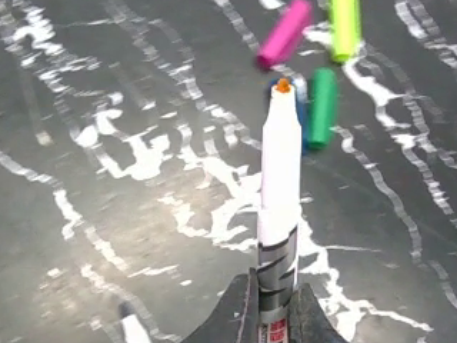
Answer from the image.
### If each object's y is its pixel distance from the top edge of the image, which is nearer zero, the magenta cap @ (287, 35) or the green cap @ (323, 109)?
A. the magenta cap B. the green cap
A

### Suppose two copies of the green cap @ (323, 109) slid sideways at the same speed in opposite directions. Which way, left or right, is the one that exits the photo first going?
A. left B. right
B

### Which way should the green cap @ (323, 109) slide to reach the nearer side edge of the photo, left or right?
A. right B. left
A

